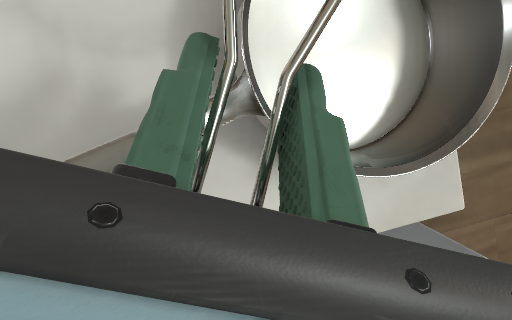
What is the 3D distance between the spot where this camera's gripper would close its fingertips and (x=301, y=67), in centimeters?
1.9

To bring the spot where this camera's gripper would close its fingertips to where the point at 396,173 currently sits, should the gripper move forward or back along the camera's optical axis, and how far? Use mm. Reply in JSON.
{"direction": "forward", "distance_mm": 116}

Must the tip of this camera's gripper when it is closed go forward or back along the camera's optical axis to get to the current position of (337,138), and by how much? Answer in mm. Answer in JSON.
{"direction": "back", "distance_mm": 34}

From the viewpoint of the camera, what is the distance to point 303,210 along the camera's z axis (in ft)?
0.311

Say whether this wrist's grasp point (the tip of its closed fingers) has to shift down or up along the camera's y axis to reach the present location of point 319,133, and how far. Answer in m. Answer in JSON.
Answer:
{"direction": "down", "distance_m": 0.024}

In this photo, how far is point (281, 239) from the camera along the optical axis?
0.066 meters

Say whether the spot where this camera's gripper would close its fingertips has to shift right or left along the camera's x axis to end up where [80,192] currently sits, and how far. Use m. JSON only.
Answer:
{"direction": "left", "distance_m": 0.024}

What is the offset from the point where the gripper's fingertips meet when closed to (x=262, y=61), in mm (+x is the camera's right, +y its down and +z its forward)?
(7, -47, 180)

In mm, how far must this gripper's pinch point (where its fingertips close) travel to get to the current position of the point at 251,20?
191

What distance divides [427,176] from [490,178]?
4.004ft

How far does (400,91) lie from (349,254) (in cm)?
31.1

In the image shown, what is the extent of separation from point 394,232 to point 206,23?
765mm

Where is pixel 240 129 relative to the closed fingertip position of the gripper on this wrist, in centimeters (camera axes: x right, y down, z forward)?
(-1.1, 0.6, 18.9)

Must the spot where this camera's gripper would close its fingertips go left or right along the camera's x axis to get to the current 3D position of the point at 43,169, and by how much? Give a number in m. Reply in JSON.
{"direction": "left", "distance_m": 0.030}

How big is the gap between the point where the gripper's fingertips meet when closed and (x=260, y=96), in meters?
0.099

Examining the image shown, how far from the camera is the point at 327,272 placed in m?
0.064

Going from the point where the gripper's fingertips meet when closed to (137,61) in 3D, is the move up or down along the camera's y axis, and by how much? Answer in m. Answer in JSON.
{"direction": "up", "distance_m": 0.045}

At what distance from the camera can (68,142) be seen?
320 mm

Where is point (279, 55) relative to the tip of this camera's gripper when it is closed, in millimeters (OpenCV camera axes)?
(21, -52, 181)

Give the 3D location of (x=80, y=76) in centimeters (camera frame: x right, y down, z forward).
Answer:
(-13.4, -6.4, 31.5)
